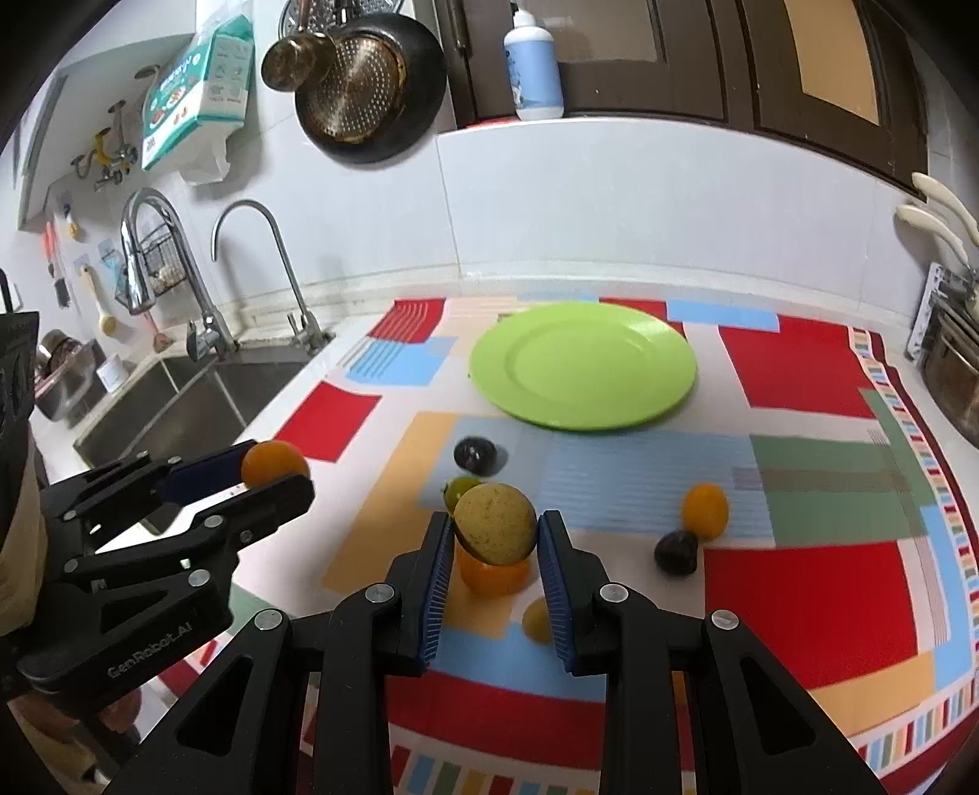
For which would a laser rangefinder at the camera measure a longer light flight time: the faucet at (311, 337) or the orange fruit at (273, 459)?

the faucet

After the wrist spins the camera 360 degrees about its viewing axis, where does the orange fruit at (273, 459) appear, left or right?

left

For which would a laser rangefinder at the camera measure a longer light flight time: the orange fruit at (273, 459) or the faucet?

the faucet

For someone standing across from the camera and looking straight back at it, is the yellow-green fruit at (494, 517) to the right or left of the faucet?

left

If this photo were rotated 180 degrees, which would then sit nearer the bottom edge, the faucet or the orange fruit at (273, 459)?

the faucet

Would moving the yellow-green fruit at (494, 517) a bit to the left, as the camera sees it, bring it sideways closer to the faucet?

yes

